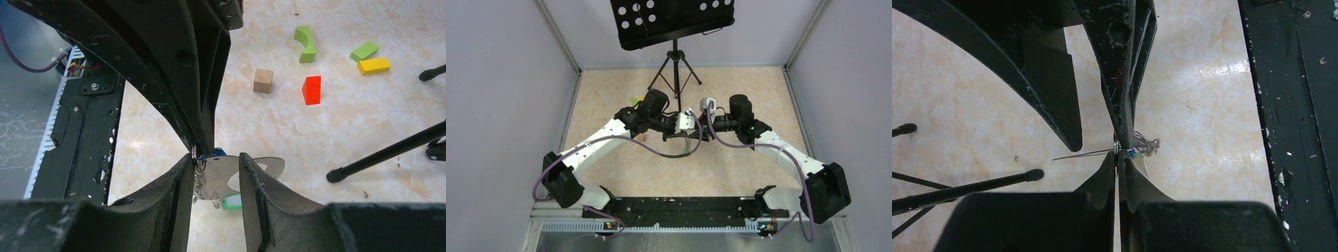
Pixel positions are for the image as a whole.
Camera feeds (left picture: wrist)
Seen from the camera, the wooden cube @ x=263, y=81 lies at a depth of 39.2 centimeters.
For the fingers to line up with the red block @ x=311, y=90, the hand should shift 15.7 centimeters to the right.
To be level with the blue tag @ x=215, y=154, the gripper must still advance 0.7 centimeters.
